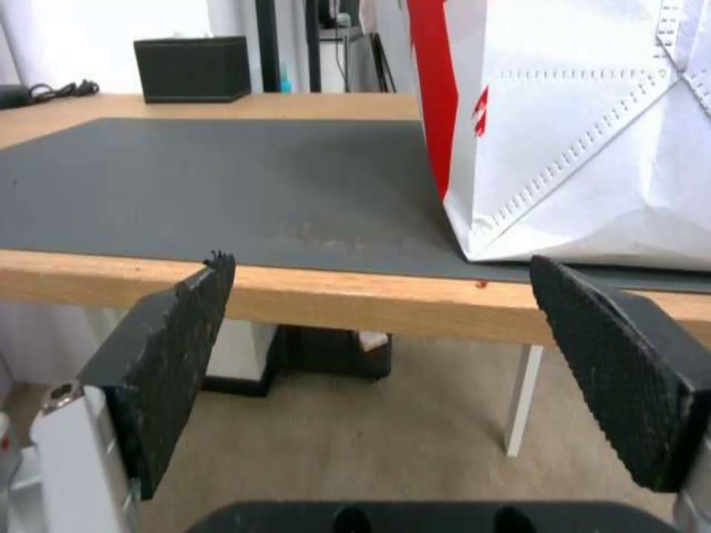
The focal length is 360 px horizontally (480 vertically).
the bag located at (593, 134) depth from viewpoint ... 226 mm
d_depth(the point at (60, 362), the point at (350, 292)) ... 1071 mm
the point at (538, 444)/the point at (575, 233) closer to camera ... The point at (575, 233)
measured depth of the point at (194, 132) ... 596 mm
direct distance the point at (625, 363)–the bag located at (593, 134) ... 186 mm
